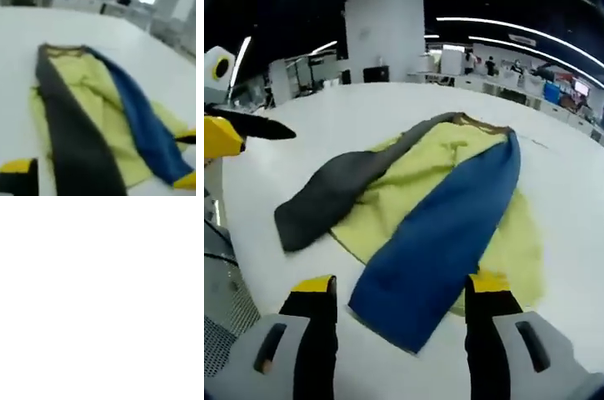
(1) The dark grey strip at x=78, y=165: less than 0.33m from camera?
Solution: yes
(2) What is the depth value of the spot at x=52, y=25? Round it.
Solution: 0.65m
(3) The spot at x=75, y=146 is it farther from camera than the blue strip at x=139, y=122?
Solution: no
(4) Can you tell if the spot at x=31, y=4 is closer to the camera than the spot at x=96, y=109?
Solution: no
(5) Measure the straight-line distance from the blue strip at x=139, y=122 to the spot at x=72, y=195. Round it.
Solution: 0.17m
